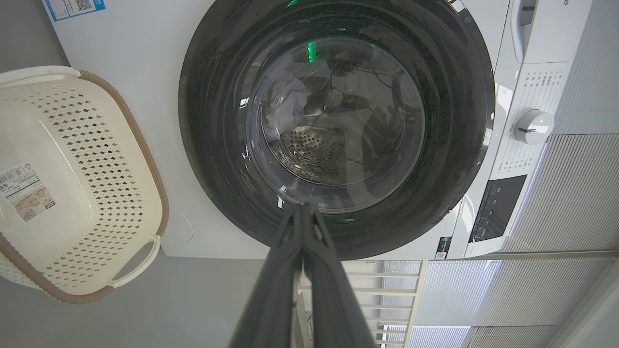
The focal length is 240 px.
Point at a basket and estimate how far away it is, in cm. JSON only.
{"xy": [84, 203], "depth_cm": 40.6}
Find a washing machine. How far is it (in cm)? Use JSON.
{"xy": [360, 107], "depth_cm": 39.1}
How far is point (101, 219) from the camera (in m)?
0.42
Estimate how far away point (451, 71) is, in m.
0.30
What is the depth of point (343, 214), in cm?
42.8
